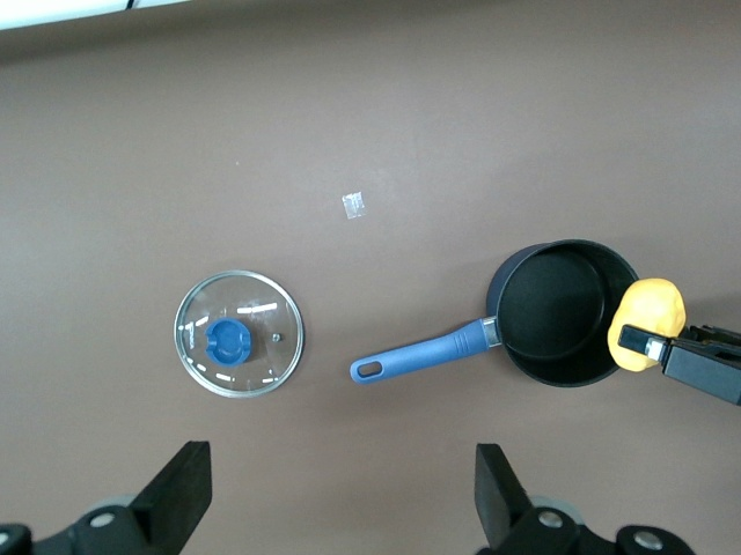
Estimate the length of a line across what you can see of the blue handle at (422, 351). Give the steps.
True size: about 15.8 cm
Edge pixels: (351, 372), (485, 334)
Apparent size = sqrt((485 - 351)^2 + (372 - 334)^2) = 139 px
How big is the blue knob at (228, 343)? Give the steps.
True size: about 5.9 cm
Edge pixels: (228, 318), (228, 365)
Apparent size = 365 - 318 = 47 px
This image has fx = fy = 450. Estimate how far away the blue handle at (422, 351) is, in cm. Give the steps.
Depth = focal length * true size / apparent size = 450 * 15.8 / 139 = 51.2 cm
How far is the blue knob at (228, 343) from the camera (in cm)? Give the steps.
Depth = focal length * true size / apparent size = 450 * 5.9 / 47 = 56.5 cm
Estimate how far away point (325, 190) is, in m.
0.58
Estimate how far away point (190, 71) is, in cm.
56.9
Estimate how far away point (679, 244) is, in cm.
57.8
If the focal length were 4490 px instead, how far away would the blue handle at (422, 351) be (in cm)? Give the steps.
Depth = focal length * true size / apparent size = 4490 * 15.8 / 139 = 510.4 cm
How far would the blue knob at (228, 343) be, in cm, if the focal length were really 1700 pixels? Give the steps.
Depth = focal length * true size / apparent size = 1700 * 5.9 / 47 = 213.4 cm
